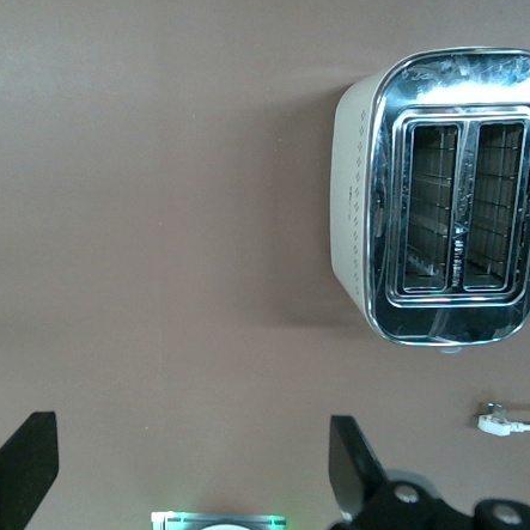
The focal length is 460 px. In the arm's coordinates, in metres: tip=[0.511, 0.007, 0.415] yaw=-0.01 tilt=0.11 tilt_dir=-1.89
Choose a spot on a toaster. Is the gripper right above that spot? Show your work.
Toaster: pixel (446, 146)
Spot straight below the gripper: (226, 231)
Error right in the image ≈ 0.191 m
Error up in the image ≈ 0.097 m
Image right, in the arm's axes = (cos(yaw), sin(yaw)) = (cos(-0.01), sin(-0.01)) = (1.000, -0.010)
Image up, in the arm's axes = (-sin(yaw), cos(yaw)) = (0.010, 1.000)
Move = error right * image right + error up * image up = 0.191 * (1.000, -0.010) + 0.097 * (0.010, 1.000) = (0.192, 0.095) m
Goal = tip + move = (0.511, 0.007) + (0.192, 0.095) = (0.703, 0.102) m
Length of the move = sqrt(0.192^2 + 0.095^2) = 0.214 m
Lined up (within 0.02 m)? 0.214 >= 0.02, so no
